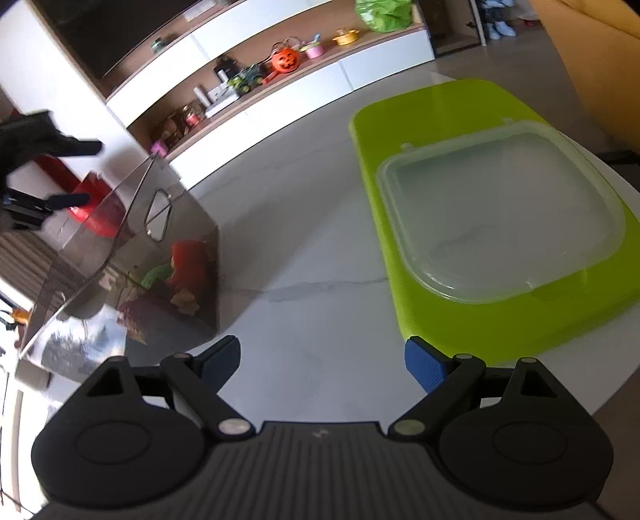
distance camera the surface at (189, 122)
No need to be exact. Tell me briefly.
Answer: Depth: 1.49 metres.
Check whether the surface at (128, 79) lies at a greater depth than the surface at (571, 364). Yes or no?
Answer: Yes.
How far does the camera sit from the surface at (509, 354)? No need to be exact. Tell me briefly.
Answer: Roughly 0.18 metres.
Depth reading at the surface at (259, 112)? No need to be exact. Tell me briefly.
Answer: About 1.40 metres.
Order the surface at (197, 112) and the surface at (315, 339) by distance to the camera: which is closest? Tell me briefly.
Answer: The surface at (315, 339) is closer.
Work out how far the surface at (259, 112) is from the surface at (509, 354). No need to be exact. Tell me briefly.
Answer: Best guess: 1.59 metres.
